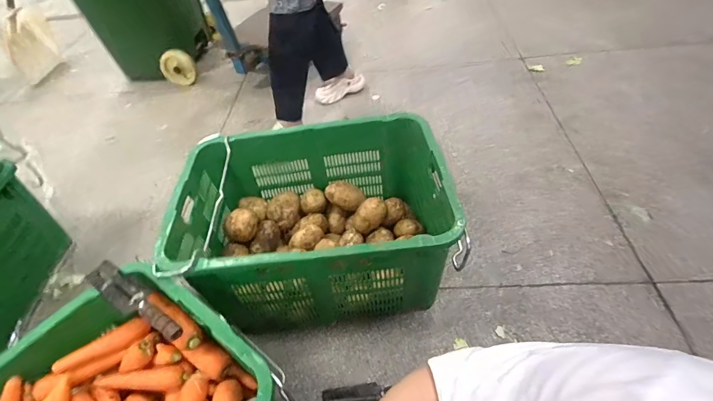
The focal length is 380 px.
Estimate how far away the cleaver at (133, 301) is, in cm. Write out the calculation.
Edges: (92, 270), (181, 334)
True size ≈ 22.4 cm
Size in pixels = √((181 − 92)² + (334 − 270)²) = 110 px
Depth = focal length × true size ÷ size in pixels = 380 × 22.4 ÷ 110 = 77.4 cm
